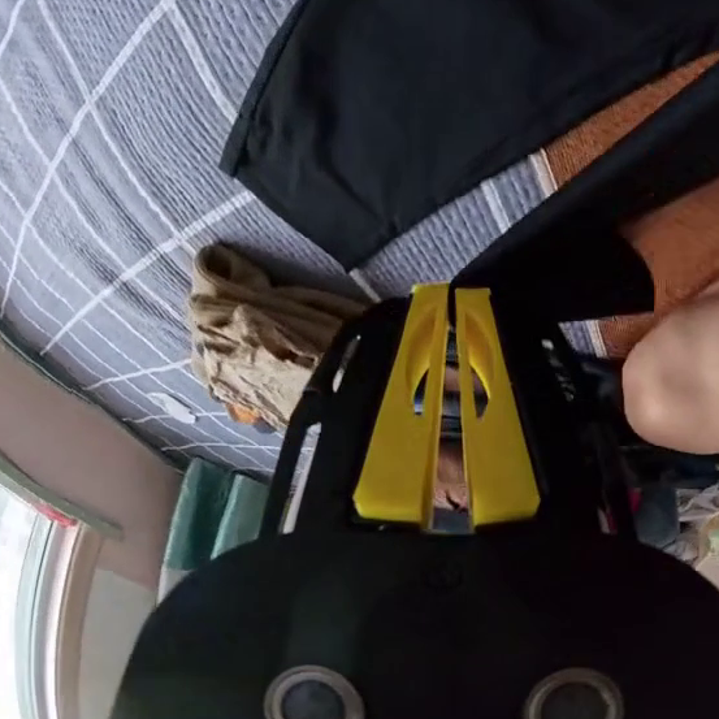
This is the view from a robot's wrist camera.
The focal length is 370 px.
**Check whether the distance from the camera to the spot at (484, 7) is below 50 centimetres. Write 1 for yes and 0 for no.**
1

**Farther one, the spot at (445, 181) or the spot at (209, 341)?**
spot at (209, 341)

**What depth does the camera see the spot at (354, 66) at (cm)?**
30.3

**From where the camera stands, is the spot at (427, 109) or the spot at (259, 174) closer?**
spot at (427, 109)

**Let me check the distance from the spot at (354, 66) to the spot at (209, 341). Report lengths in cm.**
45.4

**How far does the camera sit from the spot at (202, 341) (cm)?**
59.9

